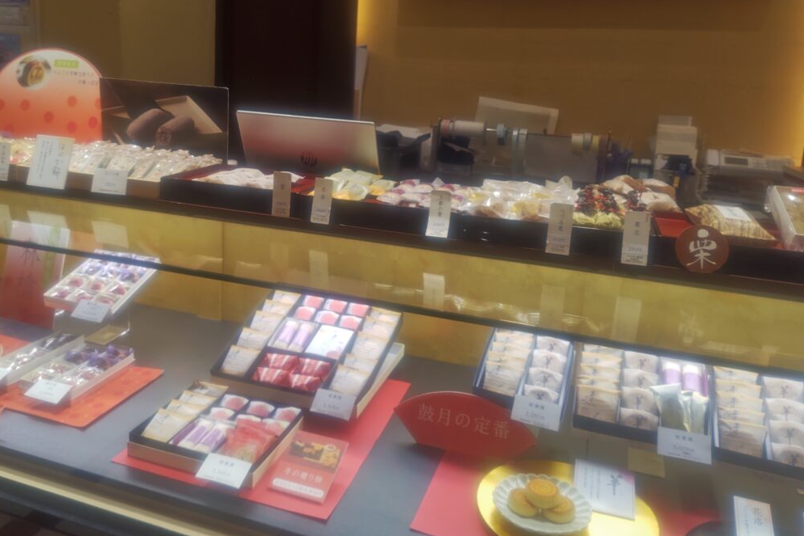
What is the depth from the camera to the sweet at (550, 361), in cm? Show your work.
Edge pixels: (531, 356), (566, 364)
Real size across the line of sight ≈ 7.1 cm
Apparent size = √((566 − 531)² + (364 − 356)²) = 36 px
Focal length ≈ 690 px
Distance from the camera = focal length × real size / apparent size = 690 × 7.1 / 36 = 136.1 cm
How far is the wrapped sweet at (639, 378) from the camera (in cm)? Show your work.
Edge pixels: (621, 377), (658, 380)
Real size across the line of sight ≈ 6.7 cm
Apparent size = √((658 − 621)² + (380 − 377)²) = 37 px
Distance from the camera = focal length × real size / apparent size = 690 × 6.7 / 37 = 124.9 cm
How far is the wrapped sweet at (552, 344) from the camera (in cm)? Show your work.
Edge pixels: (535, 340), (569, 349)
Real size across the line of sight ≈ 7.0 cm
Apparent size = √((569 − 535)² + (349 − 340)²) = 35 px
Distance from the camera = focal length × real size / apparent size = 690 × 7.0 / 35 = 138.0 cm
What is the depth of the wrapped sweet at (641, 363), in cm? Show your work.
Edge pixels: (623, 358), (658, 365)
Real size across the line of sight ≈ 6.8 cm
Apparent size = √((658 − 623)² + (365 − 358)²) = 36 px
Distance from the camera = focal length × real size / apparent size = 690 × 6.8 / 36 = 130.3 cm
